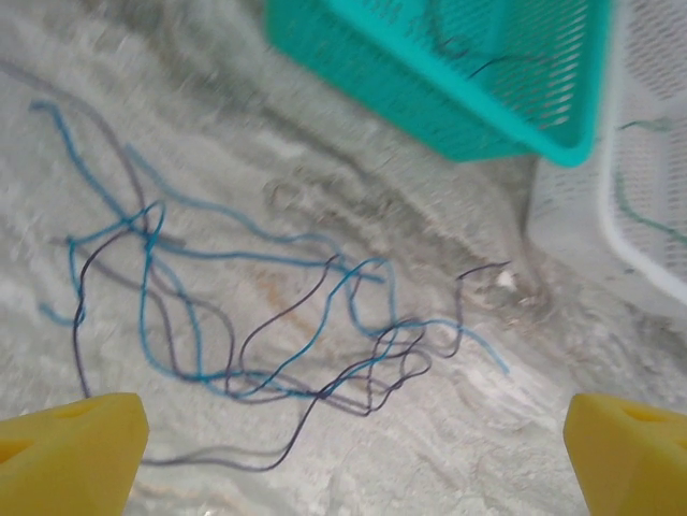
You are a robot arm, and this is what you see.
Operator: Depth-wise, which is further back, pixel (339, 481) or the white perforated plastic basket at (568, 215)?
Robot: white perforated plastic basket at (568, 215)
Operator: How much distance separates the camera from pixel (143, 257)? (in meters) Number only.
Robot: 0.249
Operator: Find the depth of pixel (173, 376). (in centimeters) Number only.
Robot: 24.5
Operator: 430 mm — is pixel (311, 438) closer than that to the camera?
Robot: Yes
